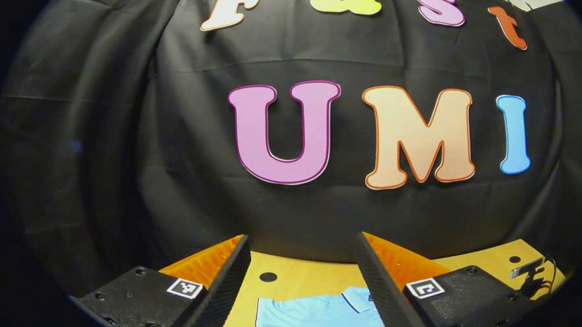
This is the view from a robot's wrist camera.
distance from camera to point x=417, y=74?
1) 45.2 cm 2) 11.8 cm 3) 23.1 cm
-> 1) 45.2 cm
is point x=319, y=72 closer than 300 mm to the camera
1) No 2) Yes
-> 1) No
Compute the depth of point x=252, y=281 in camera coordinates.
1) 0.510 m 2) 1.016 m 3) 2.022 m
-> 1) 0.510 m
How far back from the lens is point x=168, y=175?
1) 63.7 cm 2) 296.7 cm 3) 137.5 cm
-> 1) 63.7 cm
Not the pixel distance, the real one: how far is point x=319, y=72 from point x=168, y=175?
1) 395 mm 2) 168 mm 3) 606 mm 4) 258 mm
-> 3) 606 mm
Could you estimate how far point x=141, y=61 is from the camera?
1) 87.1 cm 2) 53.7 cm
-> 2) 53.7 cm
